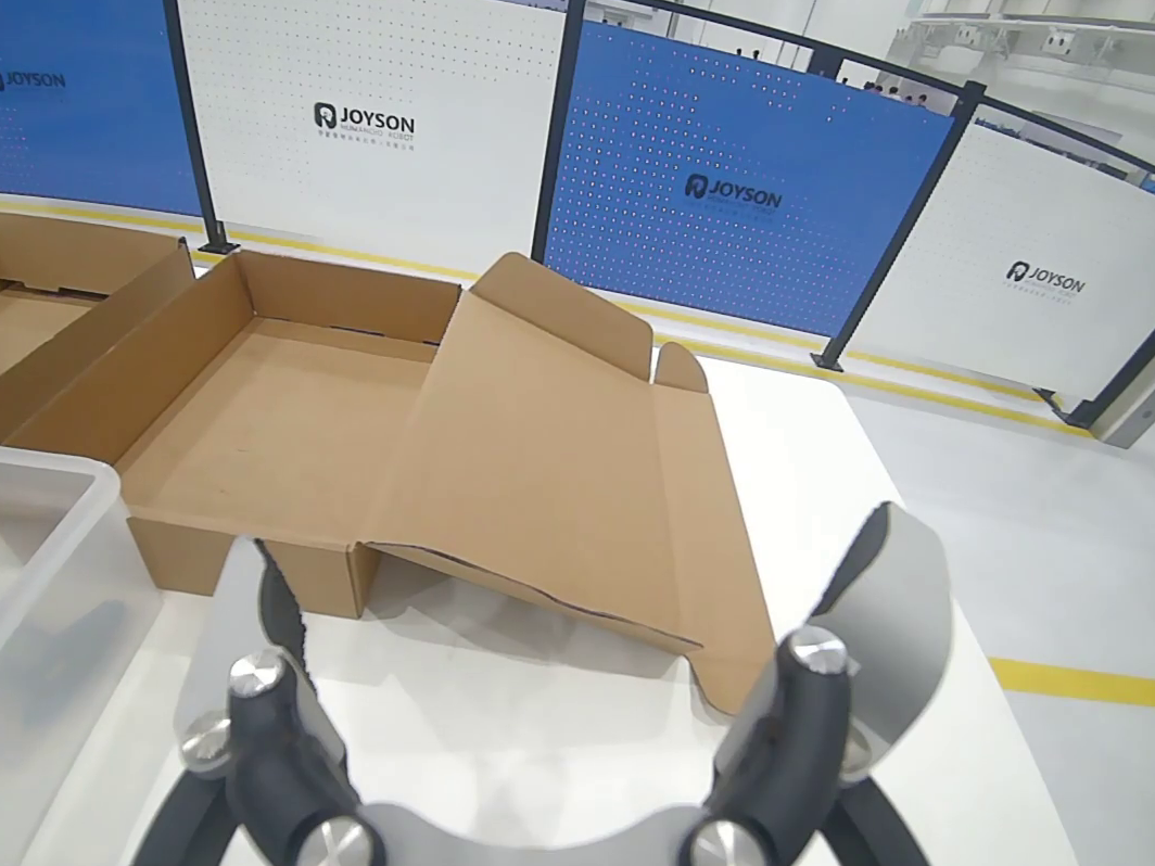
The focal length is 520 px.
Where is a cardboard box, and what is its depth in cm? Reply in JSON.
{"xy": [294, 407], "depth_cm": 42.5}
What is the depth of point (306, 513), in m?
0.355
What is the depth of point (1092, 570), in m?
1.600
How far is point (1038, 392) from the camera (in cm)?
247.5
